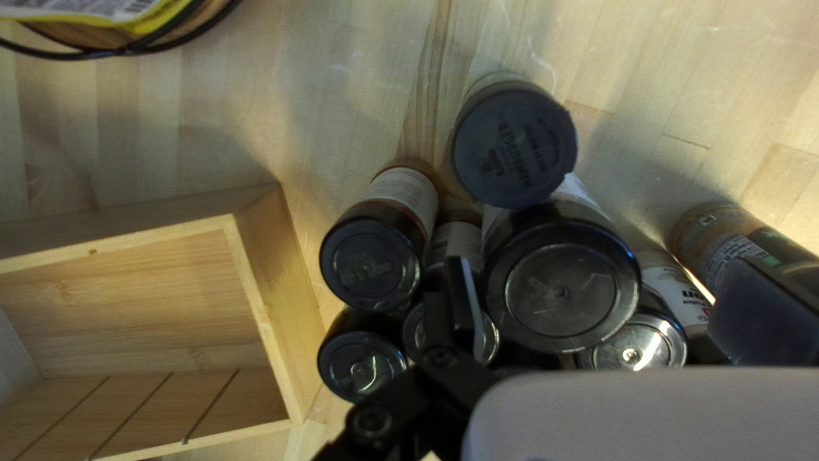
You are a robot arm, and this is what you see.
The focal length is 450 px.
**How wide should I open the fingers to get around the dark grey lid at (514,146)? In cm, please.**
4.1

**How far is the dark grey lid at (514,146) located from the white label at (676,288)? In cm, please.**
14.2

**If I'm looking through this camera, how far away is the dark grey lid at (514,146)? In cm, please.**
15.3

